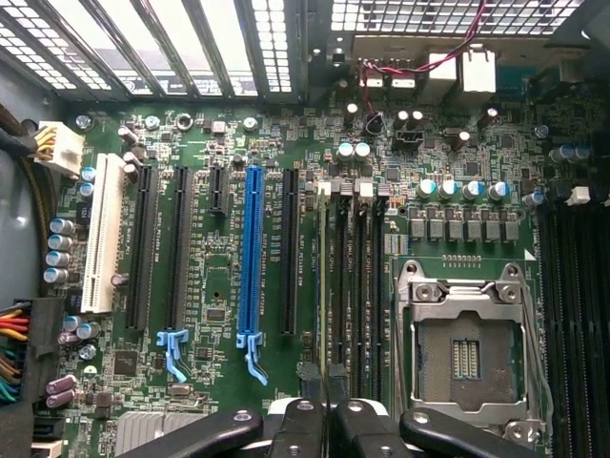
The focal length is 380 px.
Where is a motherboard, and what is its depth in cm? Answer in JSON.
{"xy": [327, 252], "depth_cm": 20.8}
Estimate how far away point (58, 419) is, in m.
0.197
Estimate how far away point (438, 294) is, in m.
0.202
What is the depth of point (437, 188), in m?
0.214
